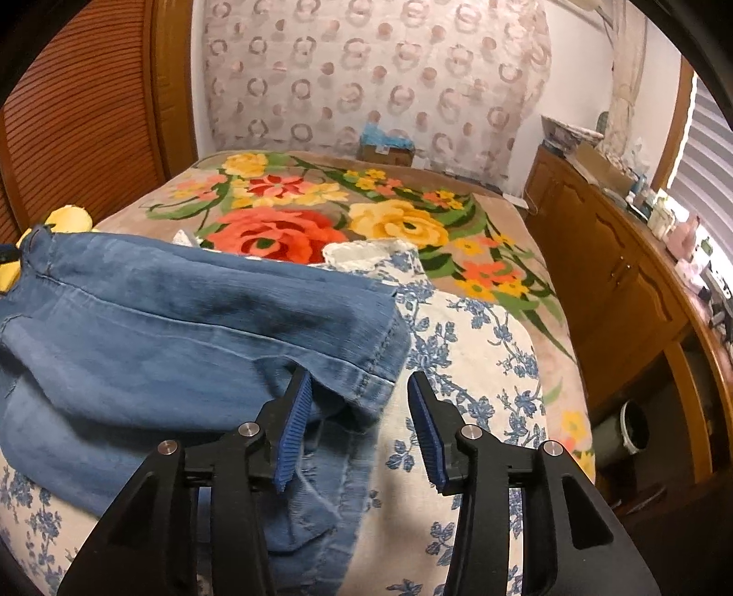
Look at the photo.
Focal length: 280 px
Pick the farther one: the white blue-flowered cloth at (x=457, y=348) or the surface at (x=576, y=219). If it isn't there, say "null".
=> The farther one is the surface at (x=576, y=219).
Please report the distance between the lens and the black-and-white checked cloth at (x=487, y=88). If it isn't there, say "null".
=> null
